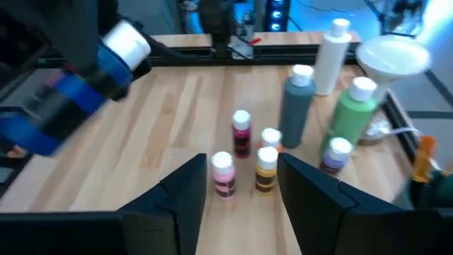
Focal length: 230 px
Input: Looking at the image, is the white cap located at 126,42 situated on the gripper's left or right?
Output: left
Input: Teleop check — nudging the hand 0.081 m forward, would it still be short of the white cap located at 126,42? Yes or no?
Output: no
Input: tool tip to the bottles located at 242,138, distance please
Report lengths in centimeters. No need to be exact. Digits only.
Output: 28
